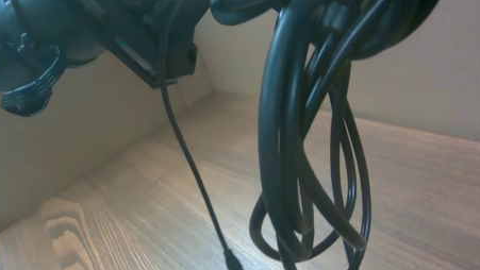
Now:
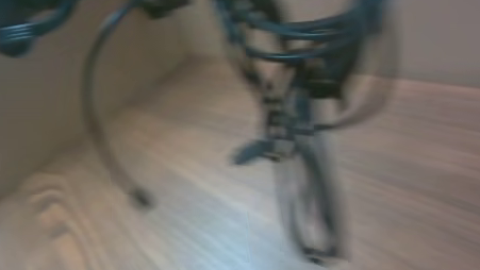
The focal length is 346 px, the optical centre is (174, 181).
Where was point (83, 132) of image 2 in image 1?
[103, 160]
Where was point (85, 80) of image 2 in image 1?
[109, 111]
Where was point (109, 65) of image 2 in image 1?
[133, 97]
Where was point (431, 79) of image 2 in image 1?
[456, 133]
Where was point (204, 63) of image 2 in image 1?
[226, 100]
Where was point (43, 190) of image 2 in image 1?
[58, 216]
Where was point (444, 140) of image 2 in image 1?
[468, 201]
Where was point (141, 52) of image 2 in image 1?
hidden
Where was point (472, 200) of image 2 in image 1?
out of view
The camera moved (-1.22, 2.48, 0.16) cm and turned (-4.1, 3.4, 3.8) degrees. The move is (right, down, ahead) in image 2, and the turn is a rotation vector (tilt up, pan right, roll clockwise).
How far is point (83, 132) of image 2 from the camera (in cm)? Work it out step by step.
Same point in image 1: (103, 160)
Lens distortion: small
Corrected for the turn = (103, 160) rotated by (4.1, -3.4, -3.8) degrees = (79, 140)
Disparity in y = 140 − 132 = 8 px, too small to triangulate
Estimated depth ≈ 98.8 cm
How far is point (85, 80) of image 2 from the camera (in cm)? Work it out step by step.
Same point in image 1: (109, 111)
Lens distortion: small
Corrected for the turn = (109, 111) rotated by (4.1, -3.4, -3.8) degrees = (81, 89)
Disparity in y = 89 − 80 = 9 px, too small to triangulate
Estimated depth ≈ 94.0 cm
